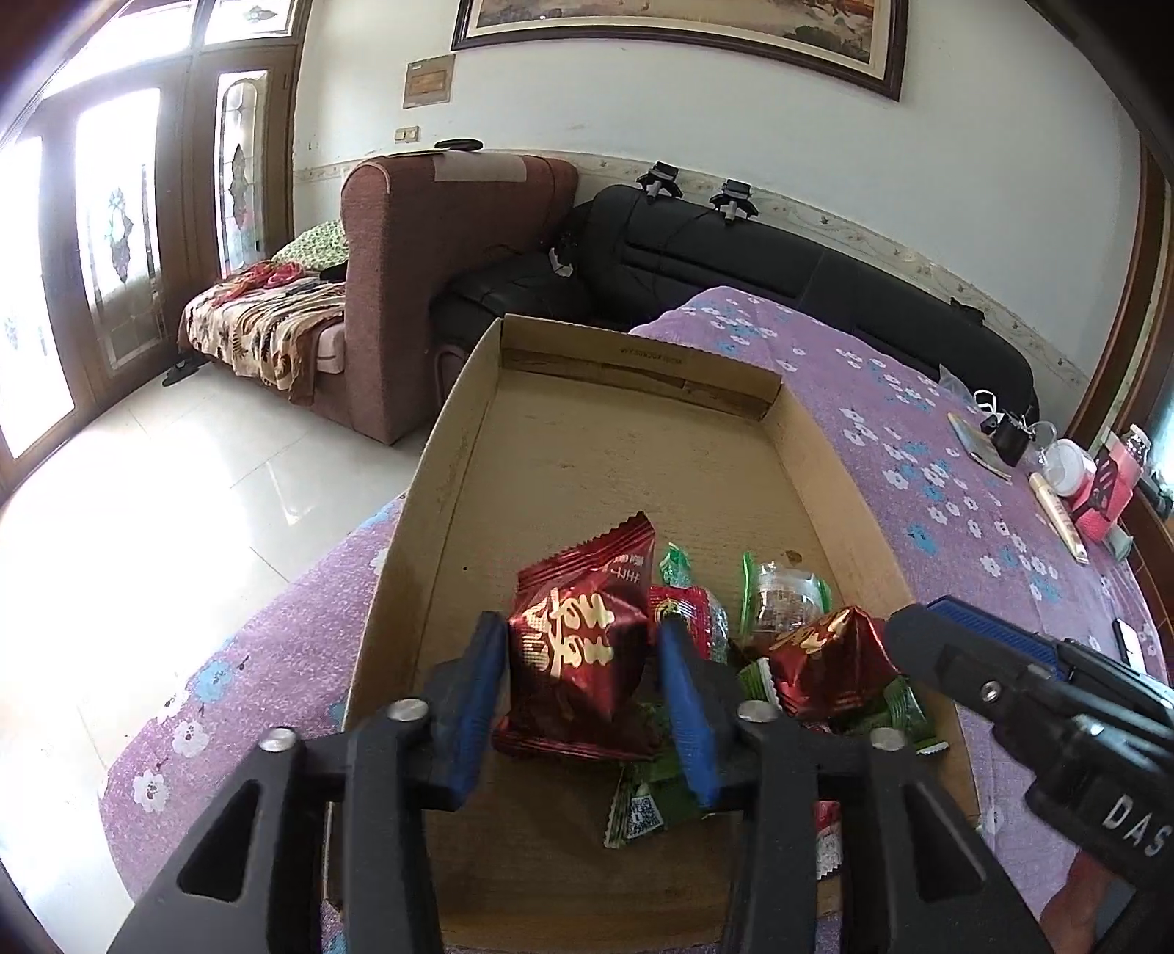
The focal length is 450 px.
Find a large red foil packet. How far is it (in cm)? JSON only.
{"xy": [580, 604], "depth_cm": 10.9}
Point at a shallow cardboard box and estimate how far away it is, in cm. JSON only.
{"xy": [564, 428], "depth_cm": 25.0}
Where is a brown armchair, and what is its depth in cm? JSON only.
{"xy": [422, 216], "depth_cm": 94.9}
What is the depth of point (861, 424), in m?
0.354
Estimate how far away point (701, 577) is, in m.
0.192
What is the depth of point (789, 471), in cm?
26.8
